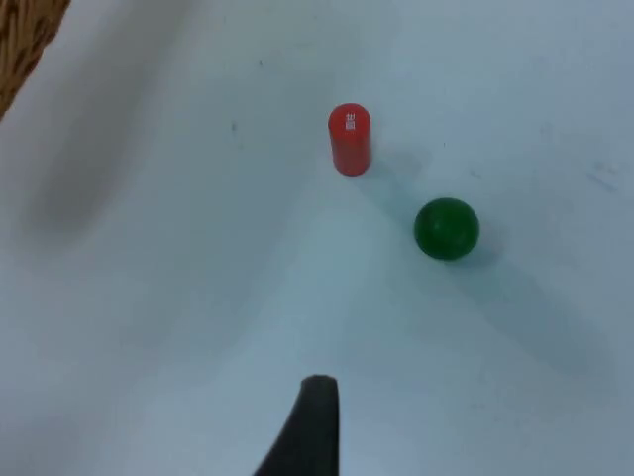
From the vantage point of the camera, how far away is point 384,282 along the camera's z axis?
44.2 centimetres

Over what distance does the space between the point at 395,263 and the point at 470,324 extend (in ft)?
0.224

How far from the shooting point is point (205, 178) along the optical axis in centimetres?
47.7

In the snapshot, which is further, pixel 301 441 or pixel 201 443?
pixel 201 443

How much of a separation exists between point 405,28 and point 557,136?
152 mm

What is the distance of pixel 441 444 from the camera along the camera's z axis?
406 millimetres

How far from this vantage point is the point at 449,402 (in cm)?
41.4

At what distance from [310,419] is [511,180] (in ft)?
1.312

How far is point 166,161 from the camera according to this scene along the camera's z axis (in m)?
0.484

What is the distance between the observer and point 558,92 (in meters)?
0.476

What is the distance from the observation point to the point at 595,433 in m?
0.401

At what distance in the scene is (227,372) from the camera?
1.414ft

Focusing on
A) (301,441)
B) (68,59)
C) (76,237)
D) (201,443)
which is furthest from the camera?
(68,59)

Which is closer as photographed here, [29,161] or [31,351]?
[31,351]

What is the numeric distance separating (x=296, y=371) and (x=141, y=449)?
11.9cm

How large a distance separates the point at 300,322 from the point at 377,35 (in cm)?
24.9

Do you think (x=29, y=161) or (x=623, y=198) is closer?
(x=623, y=198)

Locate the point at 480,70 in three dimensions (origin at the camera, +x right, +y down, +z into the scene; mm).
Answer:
(132, -148, 487)

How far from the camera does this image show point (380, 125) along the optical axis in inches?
18.87

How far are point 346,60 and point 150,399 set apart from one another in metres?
0.306

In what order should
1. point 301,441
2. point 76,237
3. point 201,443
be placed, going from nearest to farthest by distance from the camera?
1. point 301,441
2. point 201,443
3. point 76,237

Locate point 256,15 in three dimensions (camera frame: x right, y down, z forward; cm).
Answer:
(-5.1, -20.4, 51.8)

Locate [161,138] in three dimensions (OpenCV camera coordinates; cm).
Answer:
(-12.4, -9.5, 49.0)
